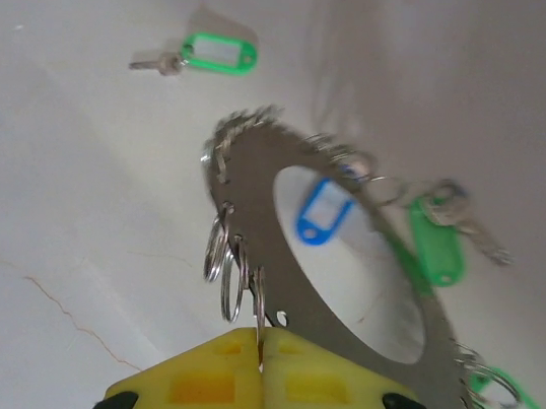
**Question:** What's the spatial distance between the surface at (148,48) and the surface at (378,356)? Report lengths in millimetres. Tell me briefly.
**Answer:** The distance from the surface at (148,48) to the surface at (378,356) is 230 millimetres.

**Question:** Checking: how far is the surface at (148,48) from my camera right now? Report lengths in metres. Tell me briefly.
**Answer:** From the viewpoint of this photo, the surface at (148,48) is 0.257 metres away.

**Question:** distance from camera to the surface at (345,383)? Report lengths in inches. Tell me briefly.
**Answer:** The surface at (345,383) appears at a camera distance of 2.7 inches.

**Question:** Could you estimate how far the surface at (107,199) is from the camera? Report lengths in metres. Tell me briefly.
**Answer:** The surface at (107,199) lies at roughly 0.240 metres from the camera.

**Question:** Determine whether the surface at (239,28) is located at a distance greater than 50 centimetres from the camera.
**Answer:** no

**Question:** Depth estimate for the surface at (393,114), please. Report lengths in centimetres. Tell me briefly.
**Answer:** The distance between the lens and the surface at (393,114) is 22.9 centimetres.

